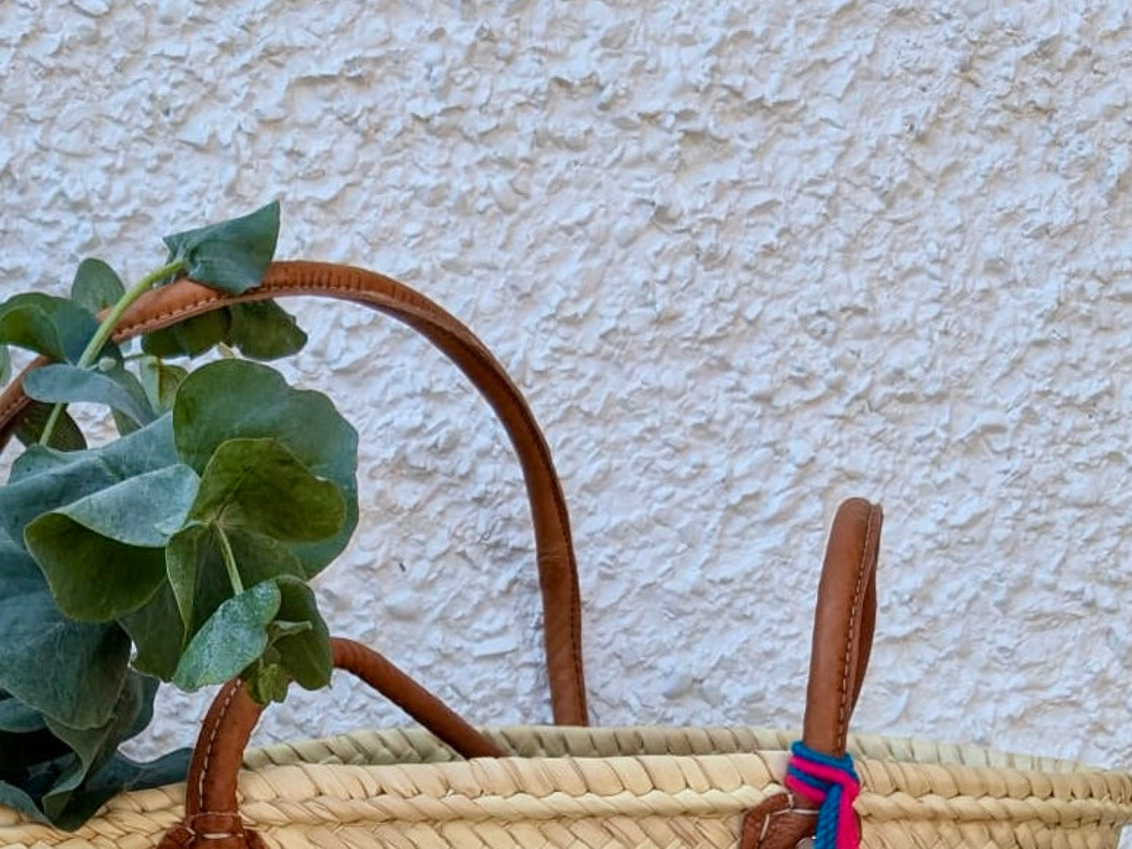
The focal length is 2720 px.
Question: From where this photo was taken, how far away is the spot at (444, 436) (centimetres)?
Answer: 113 cm

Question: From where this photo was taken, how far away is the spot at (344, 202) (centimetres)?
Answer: 112 cm

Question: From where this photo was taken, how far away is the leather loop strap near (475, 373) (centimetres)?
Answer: 101 cm

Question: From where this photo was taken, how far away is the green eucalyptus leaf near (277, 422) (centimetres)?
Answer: 79 cm

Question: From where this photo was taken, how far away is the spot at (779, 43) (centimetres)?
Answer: 113 cm

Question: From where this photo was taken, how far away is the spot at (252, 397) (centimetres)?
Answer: 79 cm

